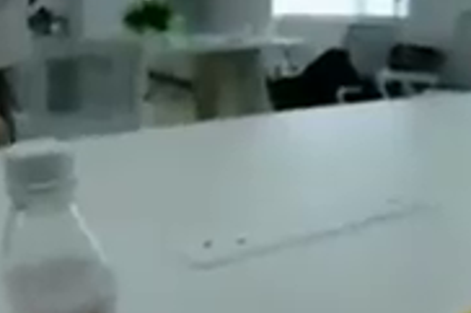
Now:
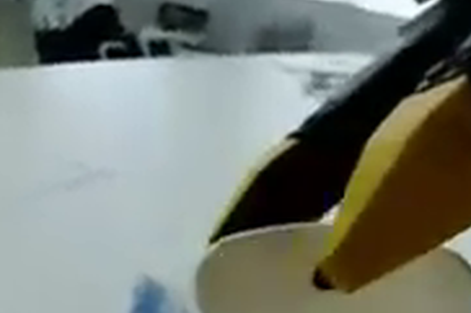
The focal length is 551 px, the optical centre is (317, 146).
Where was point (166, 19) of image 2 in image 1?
[398, 60]
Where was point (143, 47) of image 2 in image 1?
[381, 89]
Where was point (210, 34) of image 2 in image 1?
[449, 72]
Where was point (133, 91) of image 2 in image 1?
[401, 131]
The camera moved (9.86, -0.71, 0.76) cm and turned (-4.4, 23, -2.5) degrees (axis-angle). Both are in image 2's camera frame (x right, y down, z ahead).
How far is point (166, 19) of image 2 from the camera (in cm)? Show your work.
Same point in image 1: (398, 60)
Lens distortion: too large to triangulate
Depth by eye ≈ 281.0 cm
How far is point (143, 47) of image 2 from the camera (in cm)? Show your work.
Same point in image 1: (381, 89)
Lens distortion: too large to triangulate
Depth by eye ≈ 256.5 cm
